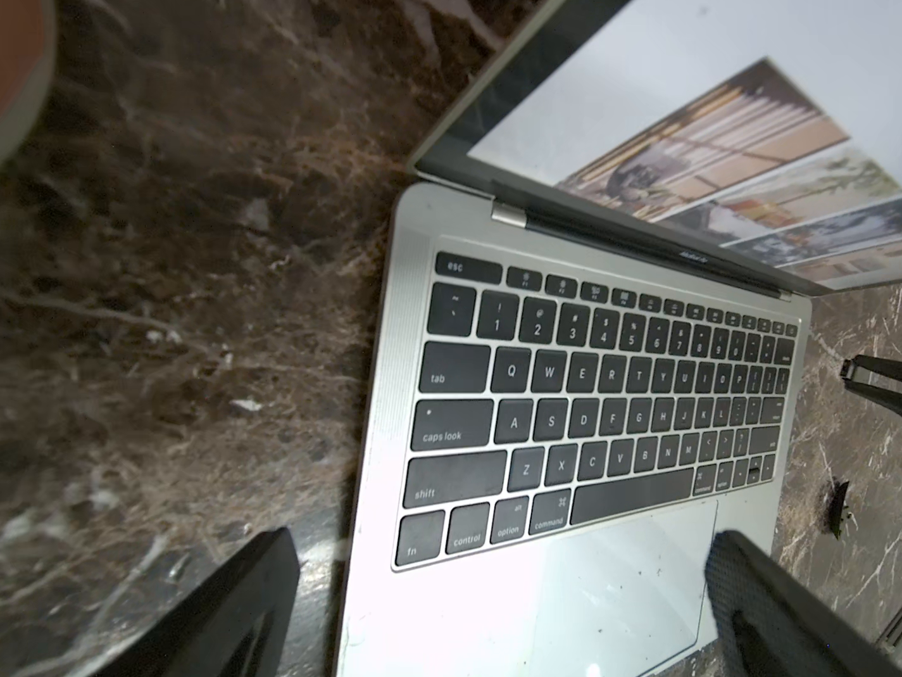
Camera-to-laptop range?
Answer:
About 11.4 centimetres
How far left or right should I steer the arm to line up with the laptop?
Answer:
6.2 centimetres right
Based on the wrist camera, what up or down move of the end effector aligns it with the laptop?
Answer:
7.5 centimetres up
